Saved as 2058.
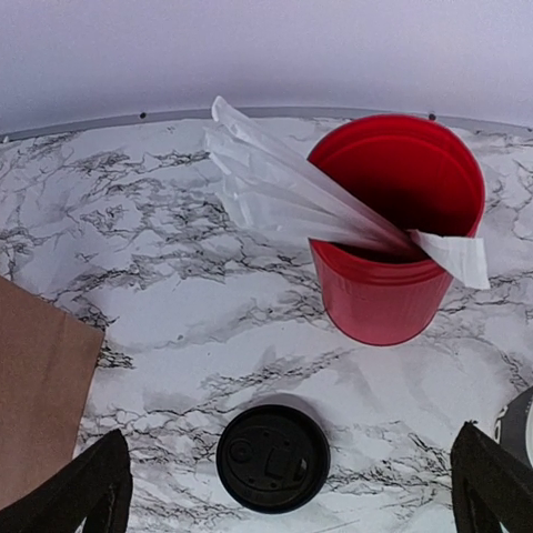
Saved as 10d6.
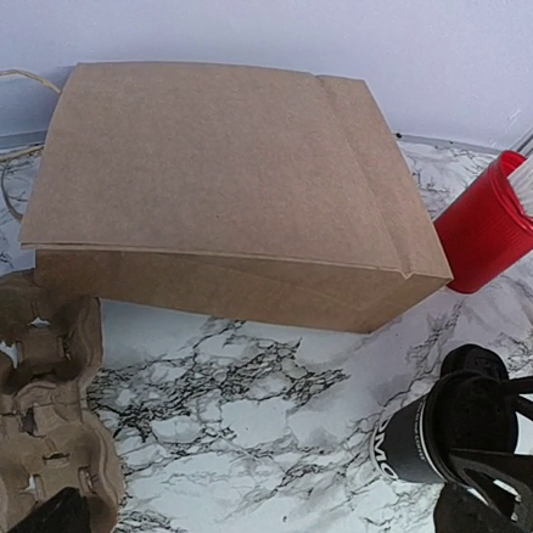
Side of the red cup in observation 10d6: right.
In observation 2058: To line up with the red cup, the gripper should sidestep right.
